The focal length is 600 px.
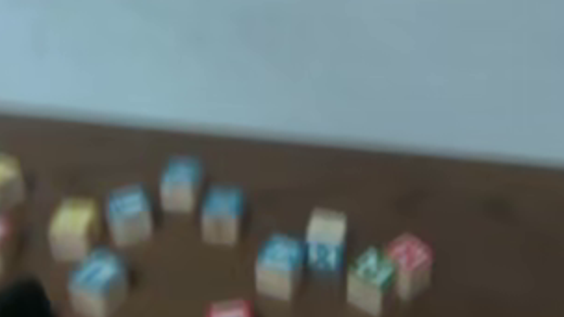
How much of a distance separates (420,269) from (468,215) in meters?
0.113

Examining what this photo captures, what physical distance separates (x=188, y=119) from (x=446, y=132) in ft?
0.946

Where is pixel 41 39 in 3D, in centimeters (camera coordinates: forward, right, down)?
(67.2, -26.0, -13.1)

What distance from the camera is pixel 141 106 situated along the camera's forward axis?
69.7 cm

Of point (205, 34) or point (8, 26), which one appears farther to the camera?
point (8, 26)

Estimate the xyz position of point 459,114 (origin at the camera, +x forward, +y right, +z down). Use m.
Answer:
(0.621, 0.188, -0.047)

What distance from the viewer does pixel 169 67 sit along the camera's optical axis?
2.166 feet

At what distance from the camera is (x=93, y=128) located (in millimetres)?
705

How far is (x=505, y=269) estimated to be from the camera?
512mm

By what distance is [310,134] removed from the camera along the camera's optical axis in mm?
674

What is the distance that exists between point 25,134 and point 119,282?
0.290 meters

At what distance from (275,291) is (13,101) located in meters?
0.421

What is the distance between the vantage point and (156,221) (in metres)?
0.575

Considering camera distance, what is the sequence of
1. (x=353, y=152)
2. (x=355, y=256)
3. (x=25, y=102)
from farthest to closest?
(x=25, y=102) → (x=353, y=152) → (x=355, y=256)

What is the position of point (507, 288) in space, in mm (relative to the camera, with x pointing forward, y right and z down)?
(495, 187, 107)

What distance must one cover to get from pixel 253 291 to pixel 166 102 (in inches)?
10.72

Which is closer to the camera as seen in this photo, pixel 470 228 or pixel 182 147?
pixel 470 228

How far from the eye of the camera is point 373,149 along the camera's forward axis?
65.9 cm

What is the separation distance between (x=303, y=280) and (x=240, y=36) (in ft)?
0.852

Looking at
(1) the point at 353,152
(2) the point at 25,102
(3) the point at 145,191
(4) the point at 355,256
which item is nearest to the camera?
(4) the point at 355,256

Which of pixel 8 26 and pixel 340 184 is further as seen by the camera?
pixel 8 26

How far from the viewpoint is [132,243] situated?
551 mm

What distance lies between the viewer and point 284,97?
0.653m
